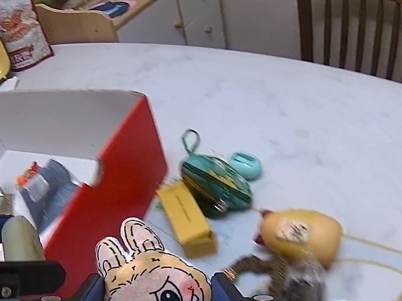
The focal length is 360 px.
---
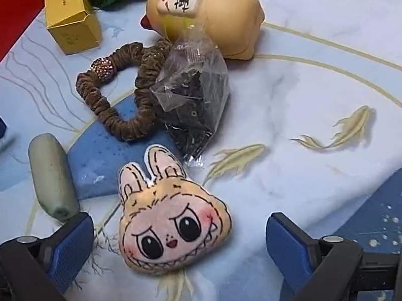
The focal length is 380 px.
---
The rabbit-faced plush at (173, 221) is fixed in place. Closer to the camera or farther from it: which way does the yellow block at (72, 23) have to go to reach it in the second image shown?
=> Closer.
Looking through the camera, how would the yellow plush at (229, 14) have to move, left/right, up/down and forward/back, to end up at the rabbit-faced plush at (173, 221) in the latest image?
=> 3.1 cm left / 10.2 cm down / 5.1 cm back.
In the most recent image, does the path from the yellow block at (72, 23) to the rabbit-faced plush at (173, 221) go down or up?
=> Down.
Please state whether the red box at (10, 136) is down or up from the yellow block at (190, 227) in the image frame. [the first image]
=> Up.
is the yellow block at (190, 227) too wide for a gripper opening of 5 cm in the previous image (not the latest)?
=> No.
